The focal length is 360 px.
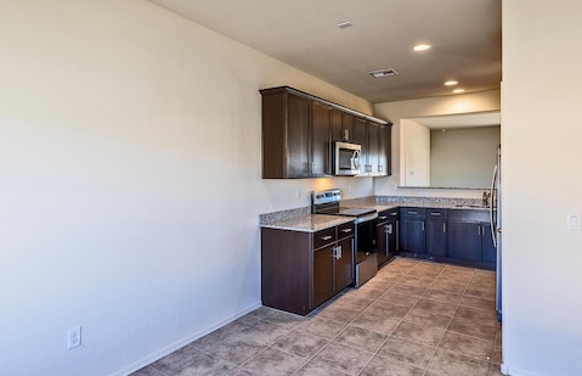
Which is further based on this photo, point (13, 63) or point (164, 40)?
point (164, 40)

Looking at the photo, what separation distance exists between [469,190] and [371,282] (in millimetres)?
2733

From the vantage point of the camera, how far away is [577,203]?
2.44 m

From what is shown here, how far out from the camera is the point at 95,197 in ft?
7.75

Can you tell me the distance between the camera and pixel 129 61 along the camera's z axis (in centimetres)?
258

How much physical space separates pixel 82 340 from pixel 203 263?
1127 millimetres

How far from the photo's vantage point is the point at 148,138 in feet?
8.90

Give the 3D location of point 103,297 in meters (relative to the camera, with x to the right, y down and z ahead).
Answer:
(-1.30, 0.76, 2.42)

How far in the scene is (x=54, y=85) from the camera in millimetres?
2138

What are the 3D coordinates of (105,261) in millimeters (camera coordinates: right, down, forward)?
(-1294, 508, 2422)

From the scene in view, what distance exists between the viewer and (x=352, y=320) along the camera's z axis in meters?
3.58

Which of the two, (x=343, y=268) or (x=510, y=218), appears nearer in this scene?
(x=510, y=218)

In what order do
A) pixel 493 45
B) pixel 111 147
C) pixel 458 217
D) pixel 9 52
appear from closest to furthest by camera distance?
pixel 9 52, pixel 111 147, pixel 493 45, pixel 458 217

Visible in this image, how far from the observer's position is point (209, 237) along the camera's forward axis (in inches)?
128

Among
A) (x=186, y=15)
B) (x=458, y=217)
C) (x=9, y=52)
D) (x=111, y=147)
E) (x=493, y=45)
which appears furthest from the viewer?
(x=458, y=217)

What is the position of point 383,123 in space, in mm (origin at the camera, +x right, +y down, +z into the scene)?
(1591, -1114, 6296)

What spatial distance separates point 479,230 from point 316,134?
318 centimetres

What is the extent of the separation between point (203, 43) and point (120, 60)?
89 cm

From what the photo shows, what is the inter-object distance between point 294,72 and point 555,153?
9.57ft

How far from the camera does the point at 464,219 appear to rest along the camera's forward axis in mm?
5722

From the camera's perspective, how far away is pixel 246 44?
3.66 metres

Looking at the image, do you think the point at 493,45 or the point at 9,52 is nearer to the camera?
the point at 9,52

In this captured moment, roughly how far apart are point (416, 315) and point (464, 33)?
2.79m
